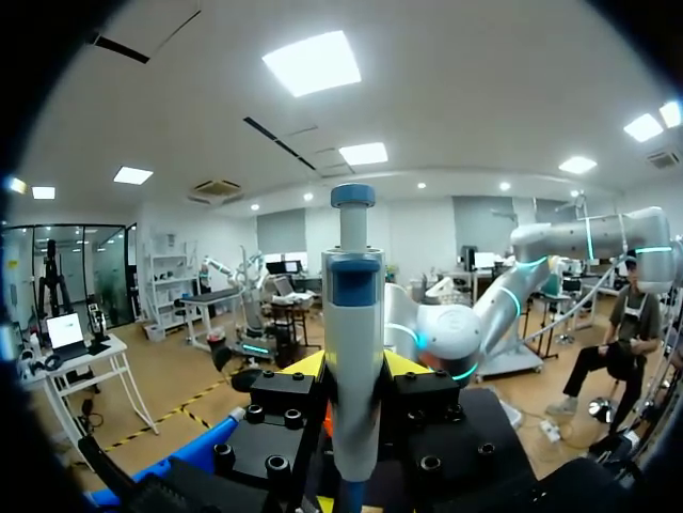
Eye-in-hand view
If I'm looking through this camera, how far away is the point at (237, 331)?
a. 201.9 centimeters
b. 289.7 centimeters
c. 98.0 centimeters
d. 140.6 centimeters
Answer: b. 289.7 centimeters
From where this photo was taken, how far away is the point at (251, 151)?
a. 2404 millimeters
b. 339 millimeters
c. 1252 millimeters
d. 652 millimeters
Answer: a. 2404 millimeters
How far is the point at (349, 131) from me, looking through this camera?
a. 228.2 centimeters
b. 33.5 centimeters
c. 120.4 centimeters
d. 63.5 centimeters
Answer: a. 228.2 centimeters
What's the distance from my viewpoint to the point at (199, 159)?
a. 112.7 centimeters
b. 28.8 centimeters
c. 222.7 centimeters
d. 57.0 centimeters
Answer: c. 222.7 centimeters
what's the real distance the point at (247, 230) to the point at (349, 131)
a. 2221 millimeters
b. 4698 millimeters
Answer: b. 4698 millimeters
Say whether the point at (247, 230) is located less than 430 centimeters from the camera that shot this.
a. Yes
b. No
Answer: b. No
